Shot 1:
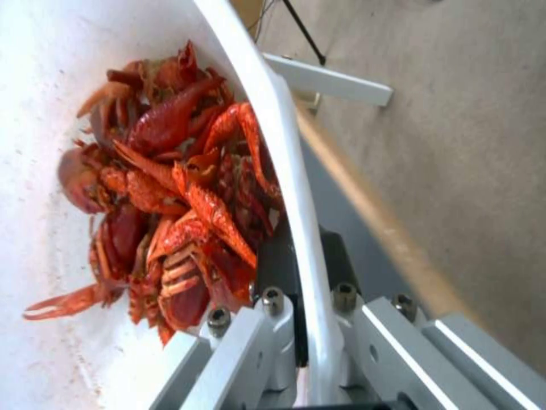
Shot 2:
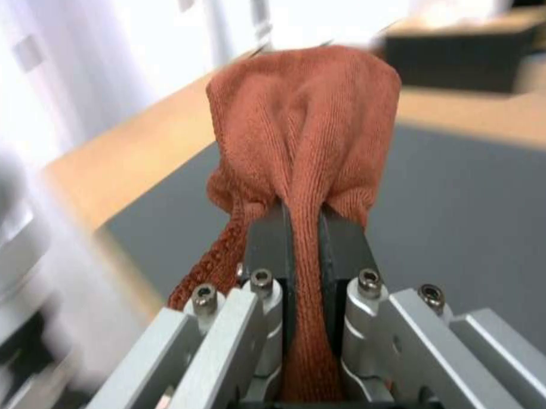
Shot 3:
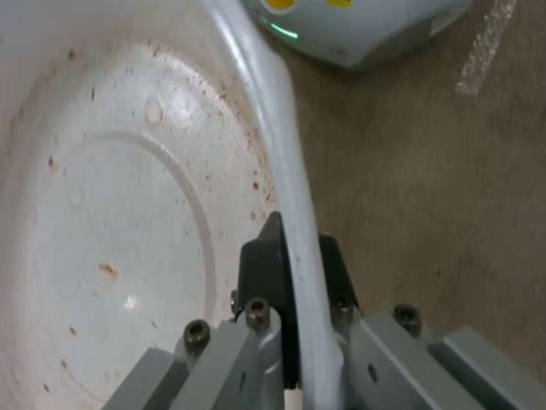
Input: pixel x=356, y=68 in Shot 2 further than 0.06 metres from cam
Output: yes
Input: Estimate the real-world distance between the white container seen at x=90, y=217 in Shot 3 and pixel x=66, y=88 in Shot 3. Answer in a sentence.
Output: I'd say 0.059 metres.
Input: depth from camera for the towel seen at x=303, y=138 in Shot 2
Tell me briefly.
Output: Around 0.131 metres.
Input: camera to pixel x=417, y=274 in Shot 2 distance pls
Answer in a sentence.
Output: The camera is 0.262 metres from pixel x=417, y=274 in Shot 2.
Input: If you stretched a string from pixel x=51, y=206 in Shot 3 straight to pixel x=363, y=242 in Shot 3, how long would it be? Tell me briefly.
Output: Around 0.692 metres, point to point.
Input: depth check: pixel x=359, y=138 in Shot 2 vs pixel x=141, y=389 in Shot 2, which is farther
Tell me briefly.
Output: Farther: pixel x=359, y=138 in Shot 2
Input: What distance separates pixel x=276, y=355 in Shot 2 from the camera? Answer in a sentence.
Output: Pixel x=276, y=355 in Shot 2 sits about 0.088 metres away.
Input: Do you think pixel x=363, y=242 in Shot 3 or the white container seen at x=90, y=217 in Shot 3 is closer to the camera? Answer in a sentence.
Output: It looks like the white container seen at x=90, y=217 in Shot 3 is nearer.
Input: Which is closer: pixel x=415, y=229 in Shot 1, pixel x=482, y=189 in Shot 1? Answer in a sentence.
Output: Pixel x=482, y=189 in Shot 1 is the nearer one.
